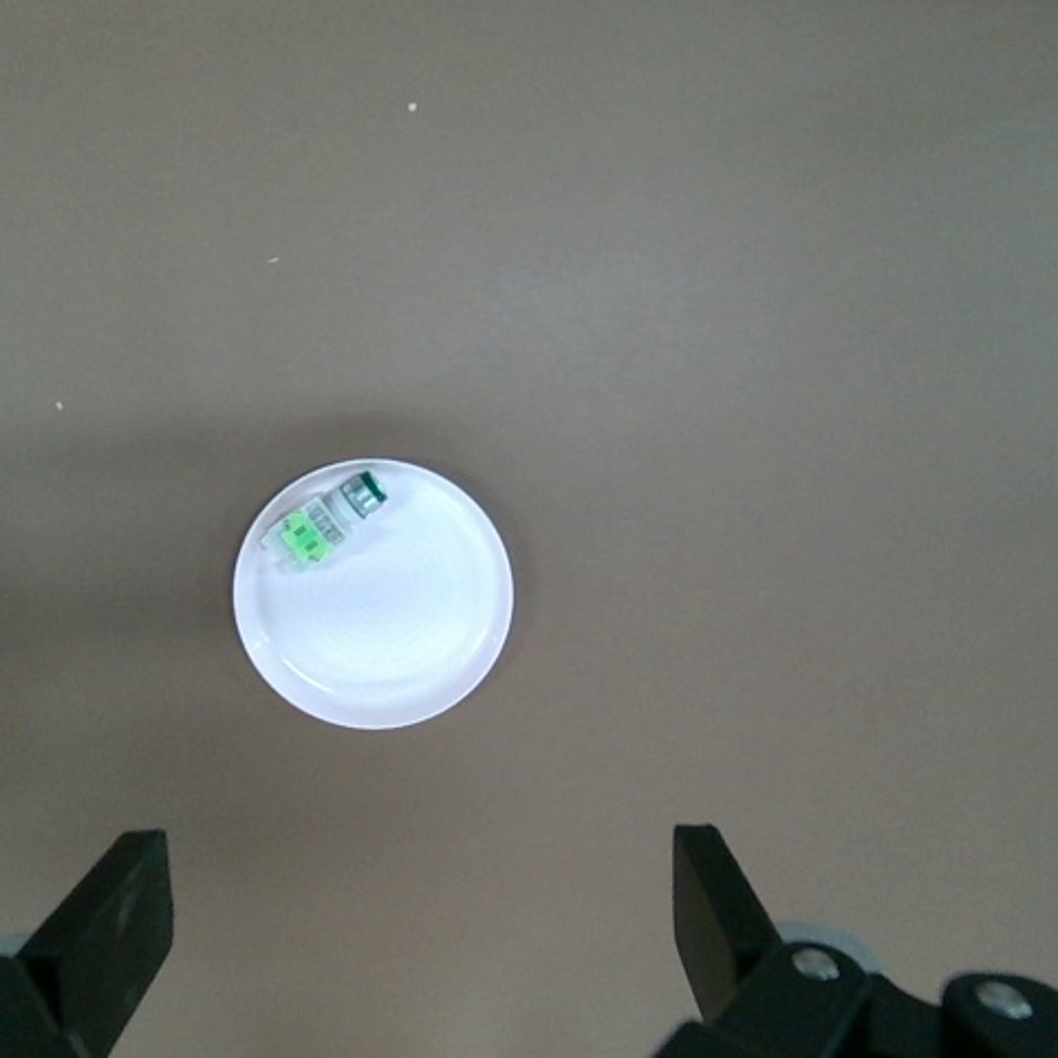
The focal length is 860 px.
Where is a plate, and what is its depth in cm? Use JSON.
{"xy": [378, 638], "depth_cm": 58.4}
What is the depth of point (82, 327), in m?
0.540
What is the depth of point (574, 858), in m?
0.624
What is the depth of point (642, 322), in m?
0.560
